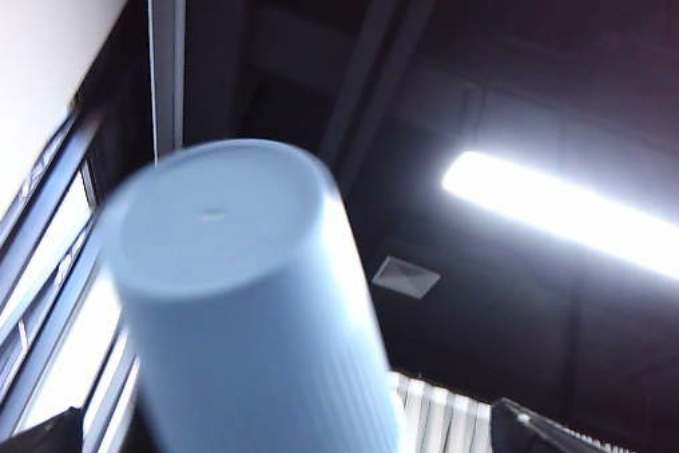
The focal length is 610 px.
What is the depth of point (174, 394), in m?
0.168
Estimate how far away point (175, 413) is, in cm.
17.3
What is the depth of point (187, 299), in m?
0.146
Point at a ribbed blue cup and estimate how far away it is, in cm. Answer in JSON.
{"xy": [231, 255], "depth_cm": 14.9}
